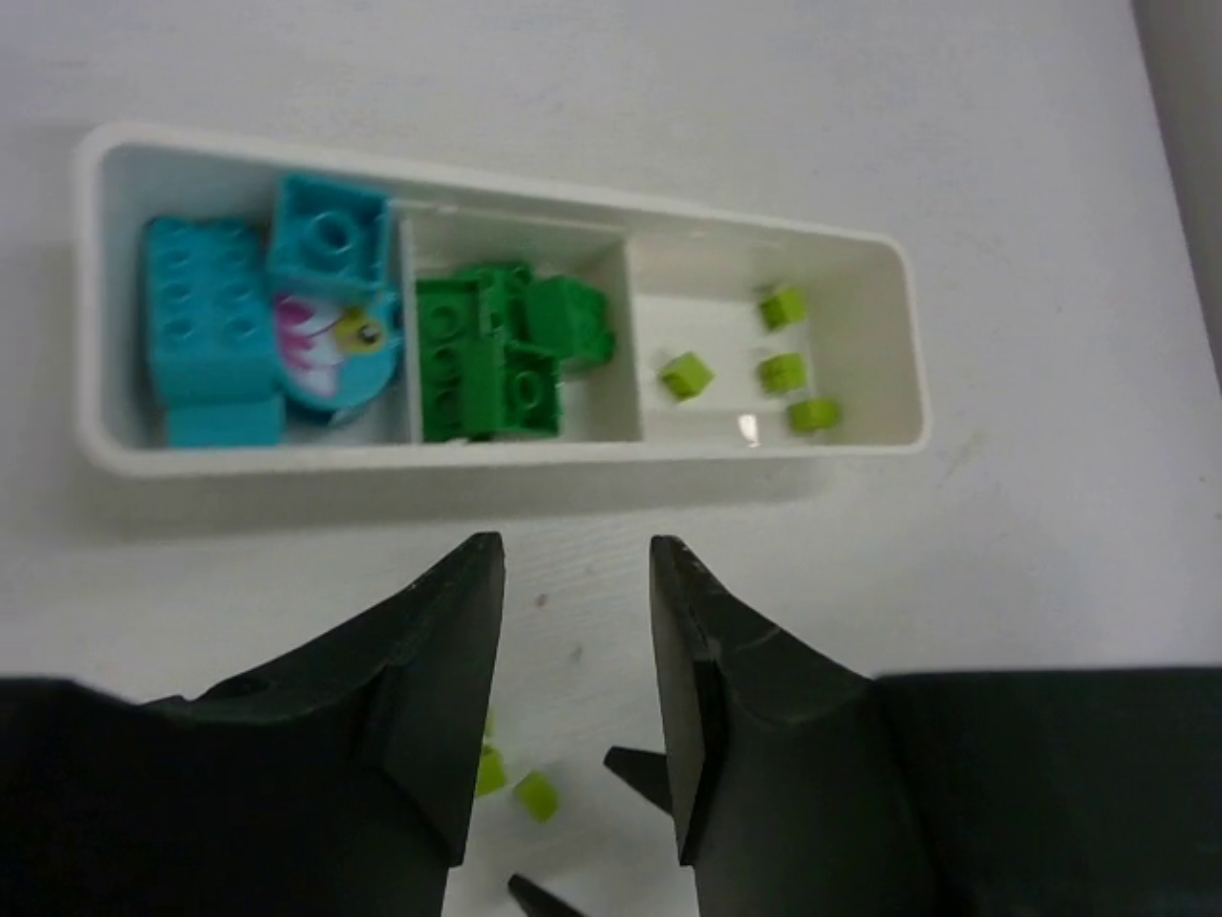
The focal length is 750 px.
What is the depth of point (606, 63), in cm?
34.9
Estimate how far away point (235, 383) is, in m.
0.222
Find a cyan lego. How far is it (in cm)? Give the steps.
Pixel: (329, 253)
Endpoints: (325, 296), (341, 182)
Apparent size = √((341 − 325)² + (296 − 182)²) = 115 px
True size ≈ 3.4 cm
Distance = focal length × true size ÷ apparent size = 750 × 3.4 ÷ 115 = 22.2 cm
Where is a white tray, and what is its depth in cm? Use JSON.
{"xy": [680, 268], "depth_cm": 32.7}
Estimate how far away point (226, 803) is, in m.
0.049
